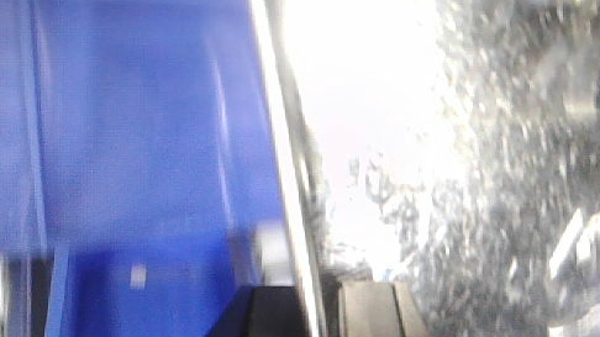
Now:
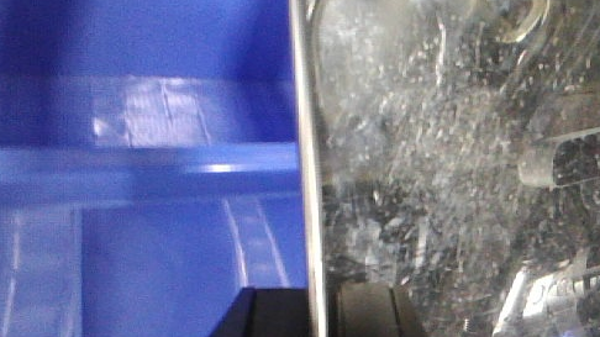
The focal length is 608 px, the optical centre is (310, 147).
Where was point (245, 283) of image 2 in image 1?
[222, 126]
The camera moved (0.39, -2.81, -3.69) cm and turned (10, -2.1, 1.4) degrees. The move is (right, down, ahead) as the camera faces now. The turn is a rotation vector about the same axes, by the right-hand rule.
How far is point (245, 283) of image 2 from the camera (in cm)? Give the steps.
In image 1: (222, 126)
Lens distortion: small
With the camera's turn undone = (222, 126) rotated by (-10, 2.1, -1.4) degrees = (245, 234)
Parallax in y = 234 - 283 = -49 px
Pixels from centre = 234 - 147 = 87 px
Depth = (focal length * move down - pixels from centre * move ahead) / parallax = (608 * (-2.81) - 87 * (-3.69)) / (-49) = (-1708.48 - (-321.03)) / (-49) = -1387.45 / (-49) = 28.3 cm
